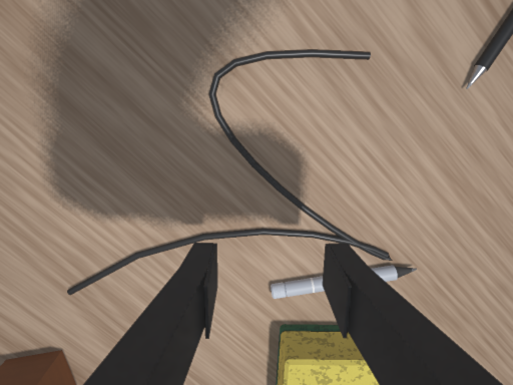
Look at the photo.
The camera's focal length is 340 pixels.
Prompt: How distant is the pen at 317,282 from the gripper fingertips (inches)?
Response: Approx. 2.8 inches

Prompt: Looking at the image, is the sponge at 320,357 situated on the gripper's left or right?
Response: Right

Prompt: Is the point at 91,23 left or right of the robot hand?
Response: Left

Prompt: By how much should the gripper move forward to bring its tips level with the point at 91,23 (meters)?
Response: Approx. 0.055 meters

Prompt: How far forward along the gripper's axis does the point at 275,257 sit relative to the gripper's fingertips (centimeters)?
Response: Approx. 5.8 centimeters

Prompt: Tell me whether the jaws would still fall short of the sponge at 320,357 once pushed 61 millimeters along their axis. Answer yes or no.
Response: No

